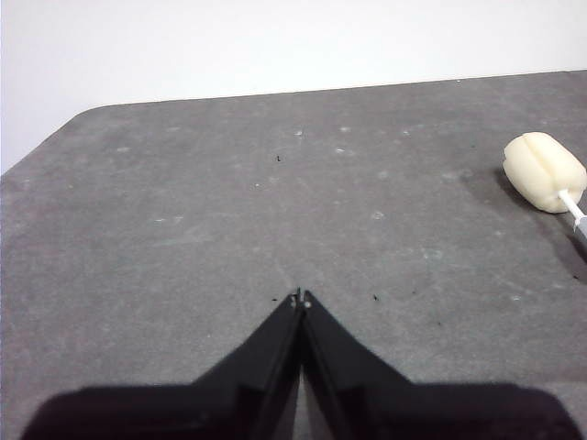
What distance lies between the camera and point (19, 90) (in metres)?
0.687

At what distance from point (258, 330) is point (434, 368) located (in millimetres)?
177

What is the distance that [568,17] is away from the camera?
676mm

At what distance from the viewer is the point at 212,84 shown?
0.701 metres

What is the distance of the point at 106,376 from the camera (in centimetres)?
25.3

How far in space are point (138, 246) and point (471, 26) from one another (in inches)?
24.38

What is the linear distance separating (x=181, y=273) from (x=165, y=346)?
0.073 meters

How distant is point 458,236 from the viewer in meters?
0.350

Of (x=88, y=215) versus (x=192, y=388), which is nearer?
(x=192, y=388)

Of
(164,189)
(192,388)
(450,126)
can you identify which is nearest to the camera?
(192,388)

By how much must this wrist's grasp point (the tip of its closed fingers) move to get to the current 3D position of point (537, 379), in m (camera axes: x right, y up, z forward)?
(0.133, -0.062, 0.102)

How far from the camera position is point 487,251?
0.331m

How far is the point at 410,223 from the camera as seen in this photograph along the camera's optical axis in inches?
14.58

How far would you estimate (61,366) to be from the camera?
10.32 inches

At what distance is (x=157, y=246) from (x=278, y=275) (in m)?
0.118

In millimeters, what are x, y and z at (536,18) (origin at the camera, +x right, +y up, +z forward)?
(381, 327, 674)

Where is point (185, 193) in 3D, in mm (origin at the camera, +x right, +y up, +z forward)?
(-121, 29, 441)

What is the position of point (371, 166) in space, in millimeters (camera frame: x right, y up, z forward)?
(80, 62, 470)

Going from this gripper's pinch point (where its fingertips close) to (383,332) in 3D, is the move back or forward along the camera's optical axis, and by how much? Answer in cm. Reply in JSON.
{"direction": "forward", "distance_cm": 13.6}

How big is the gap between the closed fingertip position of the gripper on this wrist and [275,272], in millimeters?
194

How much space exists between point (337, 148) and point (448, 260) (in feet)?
0.773

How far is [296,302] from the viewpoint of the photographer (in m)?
0.121

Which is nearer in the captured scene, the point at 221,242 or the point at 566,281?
the point at 566,281

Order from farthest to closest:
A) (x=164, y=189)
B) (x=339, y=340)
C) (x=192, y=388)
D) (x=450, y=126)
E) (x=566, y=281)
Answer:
(x=450, y=126)
(x=164, y=189)
(x=566, y=281)
(x=339, y=340)
(x=192, y=388)

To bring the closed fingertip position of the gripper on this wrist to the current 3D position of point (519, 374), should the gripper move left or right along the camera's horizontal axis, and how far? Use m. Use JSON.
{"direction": "right", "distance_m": 0.125}

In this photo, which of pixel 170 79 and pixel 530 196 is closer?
pixel 530 196

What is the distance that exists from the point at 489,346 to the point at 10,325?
321 millimetres
